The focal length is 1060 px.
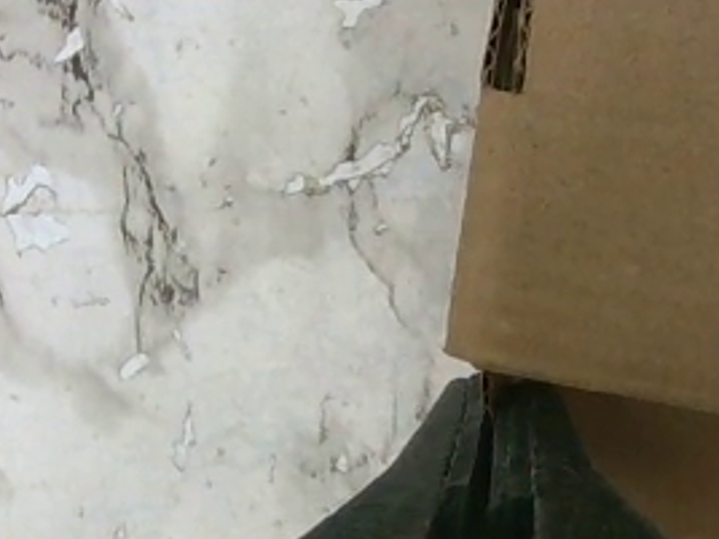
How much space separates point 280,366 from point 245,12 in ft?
0.191

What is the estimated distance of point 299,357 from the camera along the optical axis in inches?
7.15

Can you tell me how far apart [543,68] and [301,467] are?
0.100 metres

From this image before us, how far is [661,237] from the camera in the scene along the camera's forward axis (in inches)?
4.12

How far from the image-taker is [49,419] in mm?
200

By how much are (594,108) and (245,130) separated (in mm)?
84

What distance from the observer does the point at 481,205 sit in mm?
111

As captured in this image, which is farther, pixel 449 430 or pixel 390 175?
pixel 390 175

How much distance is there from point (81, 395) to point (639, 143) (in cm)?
12.5

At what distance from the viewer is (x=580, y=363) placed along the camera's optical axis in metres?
0.109

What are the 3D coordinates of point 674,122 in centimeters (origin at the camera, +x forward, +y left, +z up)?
(10.3, -3.2, 1.5)

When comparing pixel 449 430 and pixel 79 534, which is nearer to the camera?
pixel 449 430

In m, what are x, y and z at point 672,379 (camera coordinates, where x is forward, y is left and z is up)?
(0.106, -0.032, -0.011)

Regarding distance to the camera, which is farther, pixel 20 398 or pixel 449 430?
pixel 20 398

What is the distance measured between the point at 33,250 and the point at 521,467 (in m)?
0.118

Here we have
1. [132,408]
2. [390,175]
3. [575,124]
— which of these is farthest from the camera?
[132,408]

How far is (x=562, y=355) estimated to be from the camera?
0.360ft

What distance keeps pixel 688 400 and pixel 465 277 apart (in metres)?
0.027

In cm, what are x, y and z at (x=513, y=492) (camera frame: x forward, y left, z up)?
(9.9, -1.5, -2.1)

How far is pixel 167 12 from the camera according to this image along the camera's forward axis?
0.179m

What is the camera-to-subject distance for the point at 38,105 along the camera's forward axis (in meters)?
0.190

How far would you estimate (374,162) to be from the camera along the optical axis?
17.2 cm

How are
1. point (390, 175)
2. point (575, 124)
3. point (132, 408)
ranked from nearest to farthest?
point (575, 124), point (390, 175), point (132, 408)
